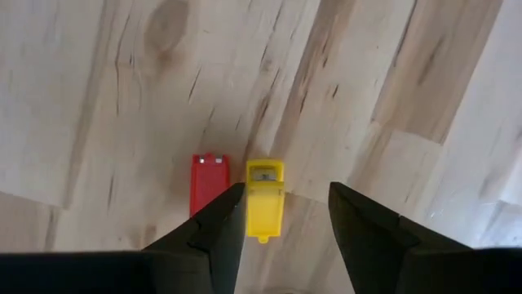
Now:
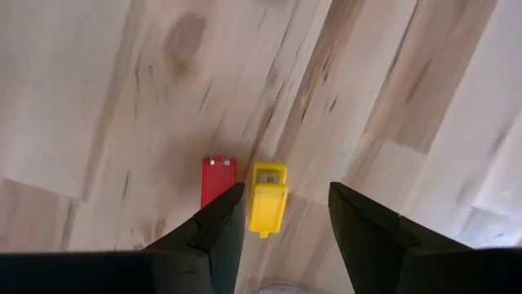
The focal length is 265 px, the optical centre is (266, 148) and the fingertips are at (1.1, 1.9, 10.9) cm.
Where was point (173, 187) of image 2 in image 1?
[161, 190]
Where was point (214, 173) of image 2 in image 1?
[205, 172]
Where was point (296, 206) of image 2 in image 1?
[298, 206]
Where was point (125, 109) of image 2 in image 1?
[105, 107]
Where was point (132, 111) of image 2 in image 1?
[114, 108]
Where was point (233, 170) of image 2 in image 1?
[226, 168]
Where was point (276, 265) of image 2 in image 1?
[279, 272]
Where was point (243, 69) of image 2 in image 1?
[234, 55]
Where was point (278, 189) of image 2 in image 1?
[275, 188]
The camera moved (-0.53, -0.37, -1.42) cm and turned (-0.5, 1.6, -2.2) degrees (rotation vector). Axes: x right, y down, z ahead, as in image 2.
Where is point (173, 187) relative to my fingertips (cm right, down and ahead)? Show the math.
Match in image 1: (161, 190)
Lens distortion: small
Corrected for the turn = (161, 190) rotated by (0.5, -1.6, 2.2) degrees = (151, 184)
Parallax in x = 151 - 173 = -22 px
Pixels from centre = 151 - 266 = -115 px
Depth = (focal length * move right - pixels from centre * move ahead) / parallax = (265 * (-0.53) - (-115) * (-1.42)) / (-22) = (-140.45 - 163.3) / (-22) = -303.75 / (-22) = 13.8 cm
Right of the camera = (x - centre x) * depth / focal length = (173 - 266) * 13.8 / 265 = -4.8 cm
Down from the camera = (y - centre y) * depth / focal length = (187 - 148) * 13.8 / 265 = 2.0 cm
Offset = (right, down, depth) - fingertips = (-4.8, 2.0, 13.8) - (1.1, 1.9, 10.9) = (-5.9, 0.1, 2.9) cm
Would the fingertips close on that exact spot? no
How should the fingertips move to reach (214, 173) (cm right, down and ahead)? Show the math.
Match in image 1: (205, 172)
Lens distortion: small
Corrected for the turn = (205, 172) rotated by (0.5, -1.6, 2.2) degrees = (196, 167)
Parallax in x = 196 - 214 = -18 px
Pixels from centre = 196 - 266 = -70 px
Depth = (focal length * move right - pixels from centre * move ahead) / parallax = (265 * (-0.53) - (-70) * (-1.42)) / (-18) = (-140.45 - 99.4) / (-18) = -239.85 / (-18) = 13.3 cm
Right of the camera = (x - centre x) * depth / focal length = (214 - 266) * 13.3 / 265 = -2.6 cm
Down from the camera = (y - centre y) * depth / focal length = (173 - 148) * 13.3 / 265 = 1.3 cm
Offset = (right, down, depth) - fingertips = (-2.6, 1.3, 13.3) - (1.1, 1.9, 10.9) = (-3.7, -0.6, 2.4) cm
Would the fingertips close on that exact spot? no
